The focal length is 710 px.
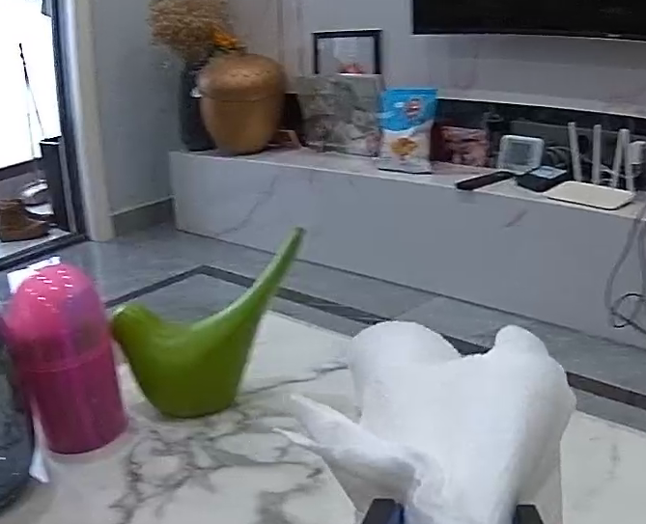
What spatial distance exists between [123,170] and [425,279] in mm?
1405

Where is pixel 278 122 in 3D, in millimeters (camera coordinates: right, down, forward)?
(-162, -484, 2485)

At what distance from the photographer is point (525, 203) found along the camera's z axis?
1.623 meters

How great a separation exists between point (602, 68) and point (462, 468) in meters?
1.737

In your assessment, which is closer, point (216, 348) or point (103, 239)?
point (216, 348)

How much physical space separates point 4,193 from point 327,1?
88.94 inches

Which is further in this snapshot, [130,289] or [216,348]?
[130,289]

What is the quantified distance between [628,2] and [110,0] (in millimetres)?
1857

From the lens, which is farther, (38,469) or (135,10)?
(135,10)

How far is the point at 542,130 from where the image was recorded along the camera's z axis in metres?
1.813

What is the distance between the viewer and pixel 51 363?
1.800 feet

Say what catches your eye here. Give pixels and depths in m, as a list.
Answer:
- pink bottle (63, 356): 0.550 m
- white cloth (460, 415): 0.139 m
- green watering can (198, 356): 0.594 m

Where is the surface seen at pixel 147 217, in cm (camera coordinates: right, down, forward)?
(-70.2, -18.5, 283.3)

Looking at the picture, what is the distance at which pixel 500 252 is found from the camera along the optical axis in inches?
66.96

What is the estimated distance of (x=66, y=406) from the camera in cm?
56.1

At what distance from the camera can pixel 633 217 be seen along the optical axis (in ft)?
4.726

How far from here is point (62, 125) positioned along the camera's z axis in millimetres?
2699

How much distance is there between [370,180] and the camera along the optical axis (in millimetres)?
1956
